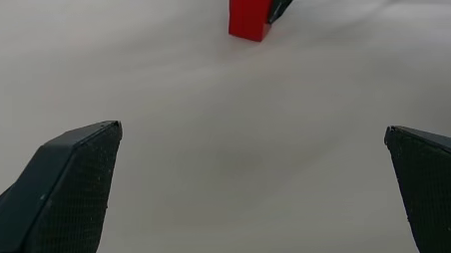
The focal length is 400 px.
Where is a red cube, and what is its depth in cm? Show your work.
Pixel: (249, 11)
Edges: (230, 5), (269, 13)
Apparent size = √((269 − 230)² + (13 − 5)²) = 40 px
Physical size ≈ 3.5 cm
Distance from the camera = focal length × physical size ÷ apparent size = 400 × 3.5 ÷ 40 = 35.0 cm
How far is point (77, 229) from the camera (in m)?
0.07
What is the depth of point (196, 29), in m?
0.36
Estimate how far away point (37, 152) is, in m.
0.07
